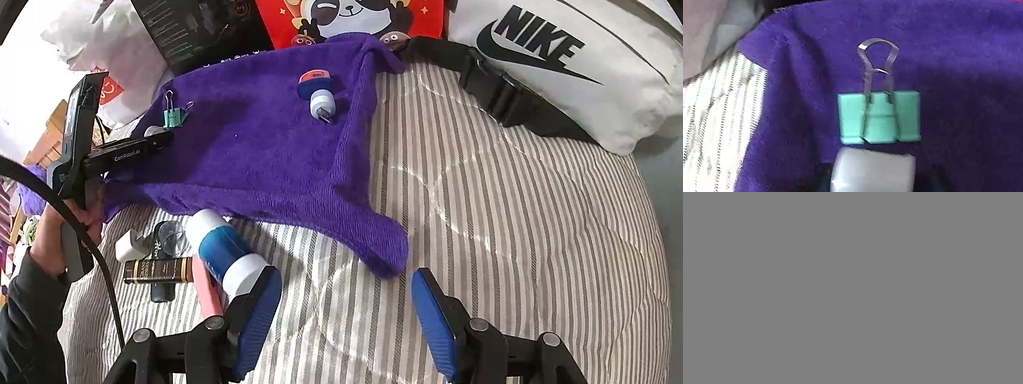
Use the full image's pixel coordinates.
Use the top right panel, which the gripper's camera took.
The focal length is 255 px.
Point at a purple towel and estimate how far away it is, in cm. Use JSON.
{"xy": [1010, 87], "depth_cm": 16.2}
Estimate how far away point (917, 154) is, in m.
0.134
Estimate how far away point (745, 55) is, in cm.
15.1
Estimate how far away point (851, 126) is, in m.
0.132
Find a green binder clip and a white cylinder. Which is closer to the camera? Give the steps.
Green binder clip: at (879, 116), depth ≈ 13.2 cm
White cylinder: at (872, 189), depth ≈ 9.8 cm
Comparison: 9.8 < 13.2
Closer to the camera: white cylinder
